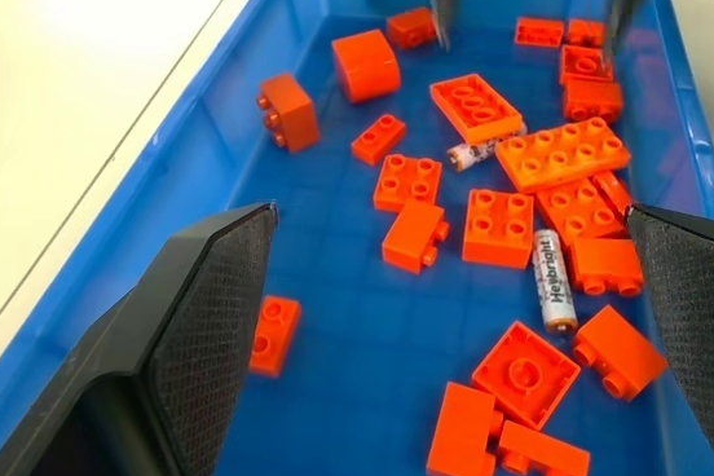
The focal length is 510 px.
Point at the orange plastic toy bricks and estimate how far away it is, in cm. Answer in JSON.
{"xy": [499, 227], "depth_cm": 22.7}
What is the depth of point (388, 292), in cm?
22.5
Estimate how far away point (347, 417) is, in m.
0.19
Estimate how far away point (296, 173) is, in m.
0.27
